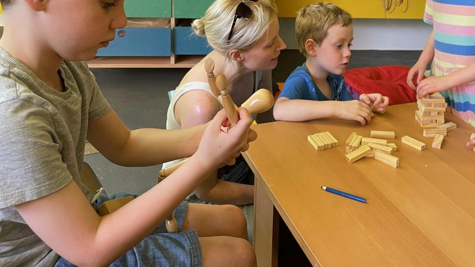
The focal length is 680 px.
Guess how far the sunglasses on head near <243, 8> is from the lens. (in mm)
1656
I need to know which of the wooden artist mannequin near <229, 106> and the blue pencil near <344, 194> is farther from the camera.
blue pencil
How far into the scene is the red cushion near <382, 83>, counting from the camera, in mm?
2435
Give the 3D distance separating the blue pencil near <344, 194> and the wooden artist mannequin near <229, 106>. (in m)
0.321
